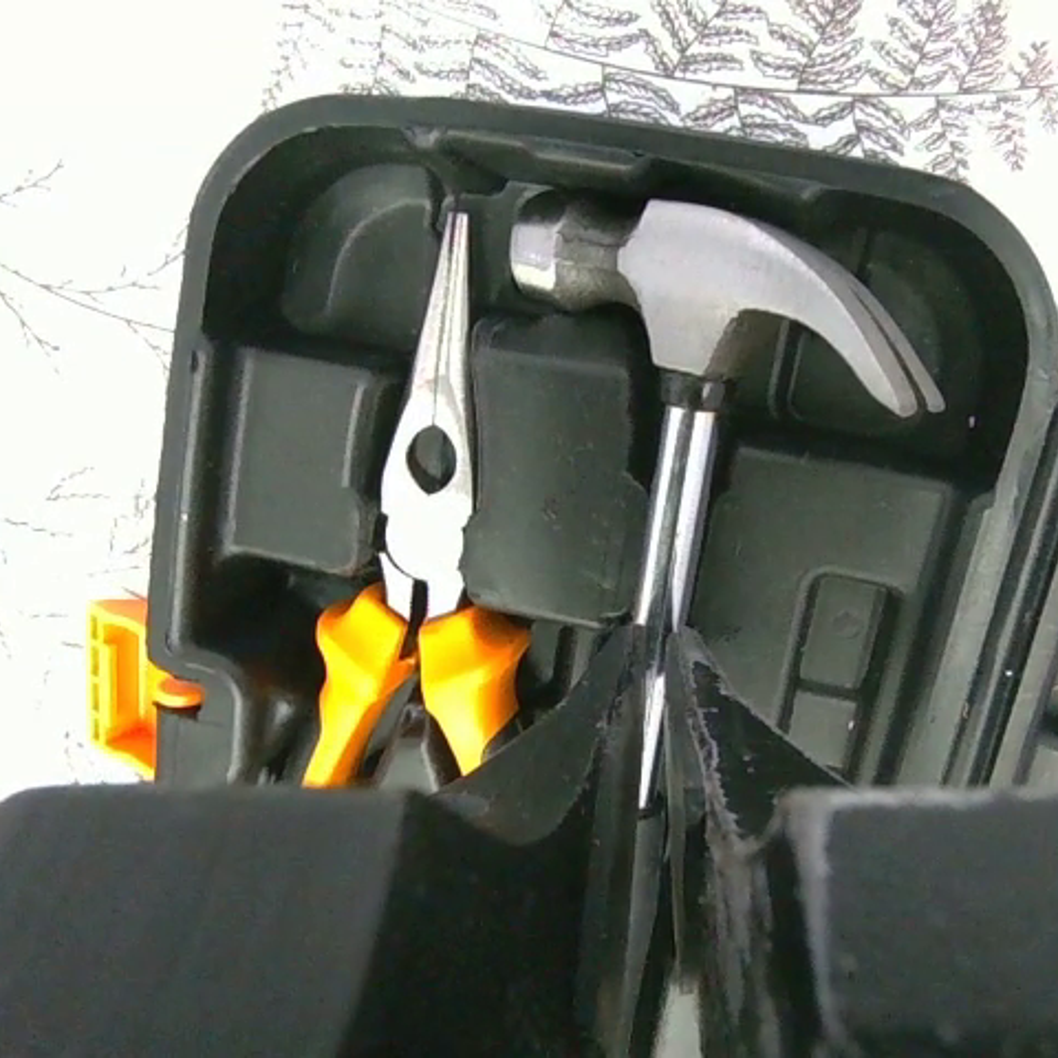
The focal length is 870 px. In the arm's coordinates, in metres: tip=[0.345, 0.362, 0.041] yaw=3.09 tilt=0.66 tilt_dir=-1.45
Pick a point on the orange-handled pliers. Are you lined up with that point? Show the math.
Orange-handled pliers: pixel (466, 649)
Where the gripper would land if it went straight down: (676, 593)
Gap right in the picture ≈ -0.037 m
Gap up in the picture ≈ -0.004 m
Picture right, in the arm's axes = (cos(yaw), sin(yaw)) = (cos(3.09), sin(3.09)) = (-0.999, 0.052)
Picture up, in the arm's axes = (-sin(yaw), cos(yaw)) = (-0.052, -0.999)
Move = gap right × picture right + gap up × picture up = -0.037 × (-0.999, 0.052) + (-0.004) × (-0.052, -0.999) = (0.037, 0.002) m
New position = tip + move = (0.345, 0.362) + (0.037, 0.002) = (0.382, 0.364) m
Length of the move = √(0.037² + 0.002²) = 0.037 m
Lined up (within 0.02 m)? 0.037 ≥ 0.02, so no
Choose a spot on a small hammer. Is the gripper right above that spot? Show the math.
Small hammer: pixel (706, 274)
Where the gripper would land if it went straight down: (676, 593)
Gap right in the picture ≈ 0.009 m
Gap up in the picture ≈ 0.062 m
Picture right, in the arm's axes = (cos(yaw), sin(yaw)) = (cos(3.09), sin(3.09)) = (-0.999, 0.052)
Picture up, in the arm's axes = (-sin(yaw), cos(yaw)) = (-0.052, -0.999)
Move = gap right × picture right + gap up × picture up = 0.009 × (-0.999, 0.052) + 0.062 × (-0.052, -0.999) = (-0.012, -0.061) m
New position = tip + move = (0.345, 0.362) + (-0.012, -0.061) = (0.333, 0.301) m
Length of the move = √((-0.012)² + (-0.061)²) = 0.062 m
Lined up (within 0.02 m)? 0.062 ≥ 0.02, so no
